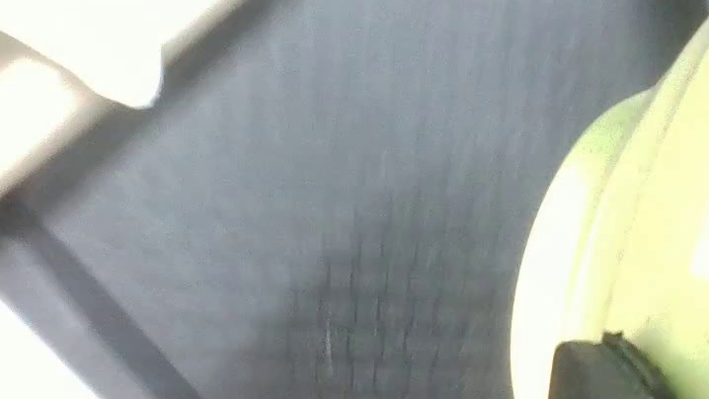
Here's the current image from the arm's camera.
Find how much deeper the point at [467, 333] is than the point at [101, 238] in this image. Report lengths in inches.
Around 2.1 inches.

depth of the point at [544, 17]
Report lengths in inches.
Around 12.3 inches.

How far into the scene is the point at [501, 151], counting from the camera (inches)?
Around 12.2 inches.

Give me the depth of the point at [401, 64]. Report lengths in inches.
Around 11.4 inches.

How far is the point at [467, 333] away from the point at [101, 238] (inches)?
Around 5.1 inches.

